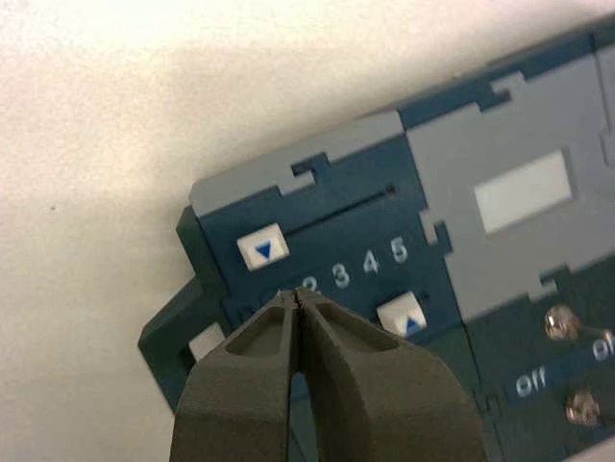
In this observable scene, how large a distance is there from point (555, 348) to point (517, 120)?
0.121 m

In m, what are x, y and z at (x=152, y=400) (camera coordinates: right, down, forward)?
(-0.105, 0.115, 0.271)

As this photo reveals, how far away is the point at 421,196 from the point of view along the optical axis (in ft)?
0.647

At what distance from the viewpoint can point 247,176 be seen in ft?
0.579

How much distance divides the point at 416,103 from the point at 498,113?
0.132 ft

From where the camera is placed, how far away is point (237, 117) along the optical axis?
0.254 metres

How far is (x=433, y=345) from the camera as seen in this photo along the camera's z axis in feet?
0.695

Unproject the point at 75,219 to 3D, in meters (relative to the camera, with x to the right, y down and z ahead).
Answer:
(-0.141, -0.007, 0.241)

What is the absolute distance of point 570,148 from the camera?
212mm

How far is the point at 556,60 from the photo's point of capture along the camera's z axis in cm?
20.2

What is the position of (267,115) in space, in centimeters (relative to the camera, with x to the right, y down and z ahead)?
(-2.5, -7.2, 25.8)

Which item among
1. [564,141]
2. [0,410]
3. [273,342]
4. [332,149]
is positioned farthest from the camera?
[0,410]

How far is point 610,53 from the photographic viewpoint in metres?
0.207

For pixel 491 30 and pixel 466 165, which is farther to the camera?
pixel 491 30

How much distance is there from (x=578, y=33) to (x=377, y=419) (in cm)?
21.4

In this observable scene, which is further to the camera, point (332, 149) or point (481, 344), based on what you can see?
point (481, 344)

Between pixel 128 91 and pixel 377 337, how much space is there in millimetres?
214

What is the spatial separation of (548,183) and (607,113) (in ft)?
0.141

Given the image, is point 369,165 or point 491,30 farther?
point 491,30

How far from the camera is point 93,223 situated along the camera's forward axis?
0.244 m

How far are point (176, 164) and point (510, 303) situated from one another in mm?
201

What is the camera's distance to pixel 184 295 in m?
0.189

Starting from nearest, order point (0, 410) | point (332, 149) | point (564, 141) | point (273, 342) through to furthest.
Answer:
point (273, 342) → point (332, 149) → point (564, 141) → point (0, 410)
